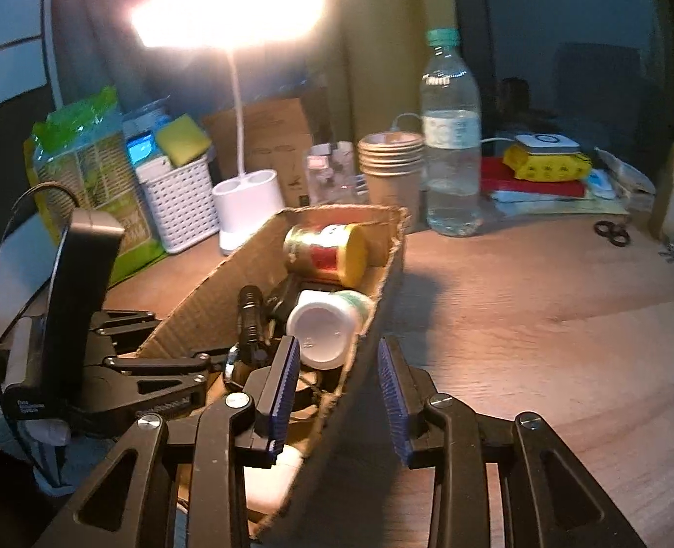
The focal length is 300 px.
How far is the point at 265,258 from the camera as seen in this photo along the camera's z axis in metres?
0.282

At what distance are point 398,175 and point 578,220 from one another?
0.278 meters

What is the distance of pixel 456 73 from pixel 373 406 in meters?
0.304

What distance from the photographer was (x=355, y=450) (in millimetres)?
165

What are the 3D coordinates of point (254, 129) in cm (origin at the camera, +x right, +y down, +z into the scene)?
(-11.1, -19.4, 36.4)

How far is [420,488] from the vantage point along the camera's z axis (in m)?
0.138

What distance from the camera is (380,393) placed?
197mm

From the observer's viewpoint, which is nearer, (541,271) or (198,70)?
(541,271)

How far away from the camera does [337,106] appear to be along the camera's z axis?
44.2 centimetres

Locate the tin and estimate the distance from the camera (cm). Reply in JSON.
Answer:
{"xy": [328, 253], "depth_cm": 24.9}

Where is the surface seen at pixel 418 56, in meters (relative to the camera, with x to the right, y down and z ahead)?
(0.124, -0.329, 0.358)

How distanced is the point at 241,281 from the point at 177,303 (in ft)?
0.369

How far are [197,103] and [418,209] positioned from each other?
439mm

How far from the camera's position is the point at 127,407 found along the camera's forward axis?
0.349ft

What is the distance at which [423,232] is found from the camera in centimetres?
35.5

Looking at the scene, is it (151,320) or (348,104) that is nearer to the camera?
(151,320)

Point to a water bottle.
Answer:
(451, 140)

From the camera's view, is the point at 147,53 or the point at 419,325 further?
the point at 147,53

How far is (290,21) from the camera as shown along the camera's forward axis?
0.641 feet
